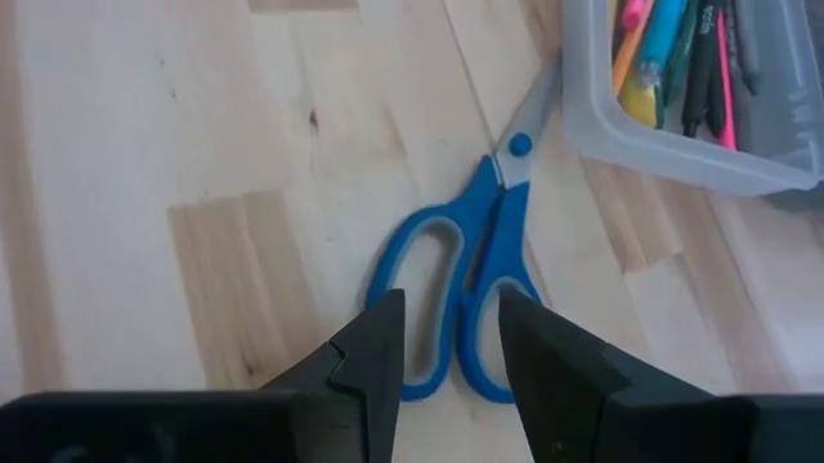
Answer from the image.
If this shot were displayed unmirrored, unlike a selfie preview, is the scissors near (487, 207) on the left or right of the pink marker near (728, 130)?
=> Left.
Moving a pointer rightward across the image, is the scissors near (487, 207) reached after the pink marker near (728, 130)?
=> No.
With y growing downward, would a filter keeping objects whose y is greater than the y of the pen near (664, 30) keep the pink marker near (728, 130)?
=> Yes.
